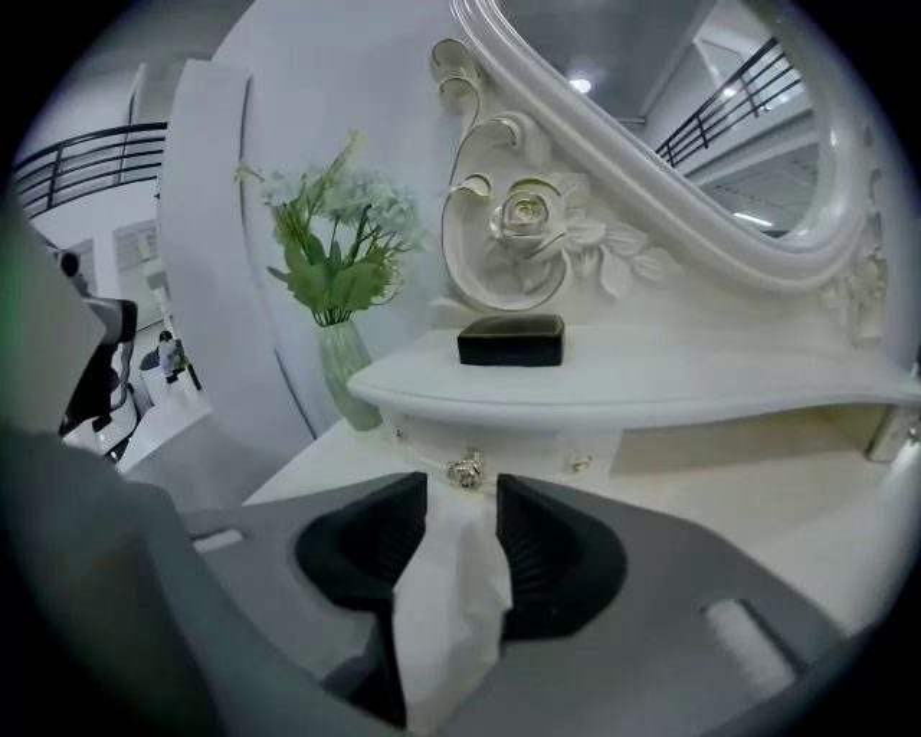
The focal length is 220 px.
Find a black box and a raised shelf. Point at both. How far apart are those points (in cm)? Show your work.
Black box: pixel (511, 341), depth ~ 12.7 cm
Raised shelf: pixel (648, 382), depth ~ 9.3 cm
Gap across the image ~ 7.1 cm
Depth gap = 12.7 - 9.3 = 3.4 cm
Straight-line distance = sqrt(gap across the image**2 + depth gap**2) = sqrt(7.1**2 + 3.4**2) = 7.9 cm
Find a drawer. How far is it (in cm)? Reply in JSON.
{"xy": [502, 438], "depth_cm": 12.1}
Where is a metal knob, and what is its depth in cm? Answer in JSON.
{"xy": [462, 468], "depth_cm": 12.7}
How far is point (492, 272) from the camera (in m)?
0.203
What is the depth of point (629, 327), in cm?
17.0
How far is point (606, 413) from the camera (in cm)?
8.3
